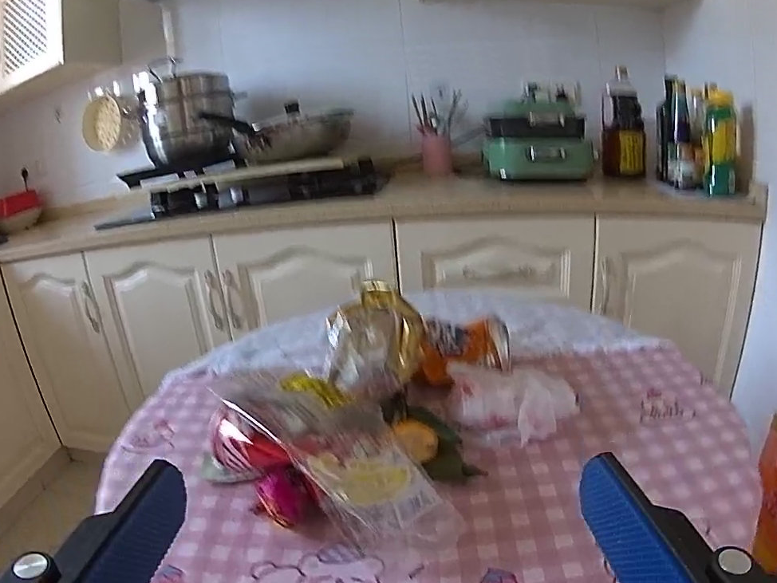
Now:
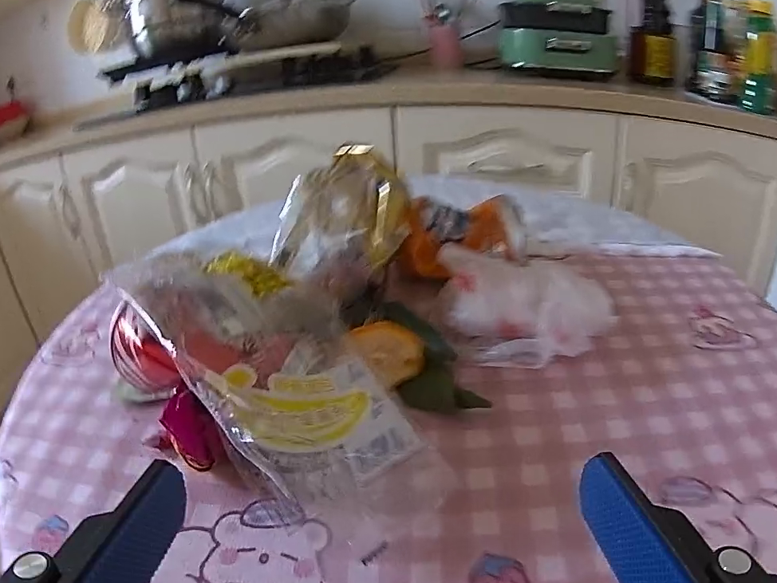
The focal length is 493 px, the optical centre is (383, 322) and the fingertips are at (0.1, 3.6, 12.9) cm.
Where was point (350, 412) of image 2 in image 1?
[397, 481]
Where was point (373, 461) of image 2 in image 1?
[411, 513]
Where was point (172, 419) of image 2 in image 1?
[274, 493]
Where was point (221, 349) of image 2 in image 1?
[313, 443]
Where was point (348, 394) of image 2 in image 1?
[395, 469]
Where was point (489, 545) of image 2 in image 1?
[491, 564]
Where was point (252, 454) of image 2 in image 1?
[337, 511]
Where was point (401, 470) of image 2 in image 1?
[429, 519]
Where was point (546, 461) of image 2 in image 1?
[527, 510]
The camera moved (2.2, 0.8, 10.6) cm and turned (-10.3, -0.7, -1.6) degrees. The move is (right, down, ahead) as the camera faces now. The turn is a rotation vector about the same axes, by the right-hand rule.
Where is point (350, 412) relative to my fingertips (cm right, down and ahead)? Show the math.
In image 1: (397, 481)
Lens distortion: small
Corrected for the turn = (397, 481) rotated by (10.3, 0.7, 1.6) degrees = (399, 388)
Parallax in x = 399 - 350 = 49 px
Pixels from centre = 399 - 383 = 16 px
Depth = (focal length * move right - pixels from centre * move ahead) / parallax = (493 * 2.2 - 16 * 10.6) / 49 = (1084.6 - 169.6) / 49 = 915 / 49 = 18.7 cm
Right of the camera = (x - centre x) * depth / focal length = (350 - 383) * 18.7 / 493 = -1.3 cm
Down from the camera = (y - centre y) * depth / focal length = (412 - 322) * 18.7 / 493 = 3.4 cm
From the fingertips = (right, down, depth) - fingertips = (-1.3, 3.4, 18.7) - (0.1, 3.6, 12.9) = (-1.4, -0.2, 5.8) cm
Would closing now pinch that exact spot? no
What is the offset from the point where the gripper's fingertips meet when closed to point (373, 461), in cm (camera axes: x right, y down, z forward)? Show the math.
In image 1: (411, 513)
Lens distortion: too large to triangulate
Estimated depth ≈ 19.0 cm
Right of the camera = (x - centre x) * depth / focal length = (373 - 383) * 19.0 / 493 = -0.4 cm
Down from the camera = (y - centre y) * depth / focal length = (461 - 322) * 19.0 / 493 = 5.4 cm
From the fingertips = (right, down, depth) - fingertips = (-0.4, 5.4, 19.0) - (0.1, 3.6, 12.9) = (-0.5, 1.8, 6.1) cm
Would closing now pinch that exact spot? no
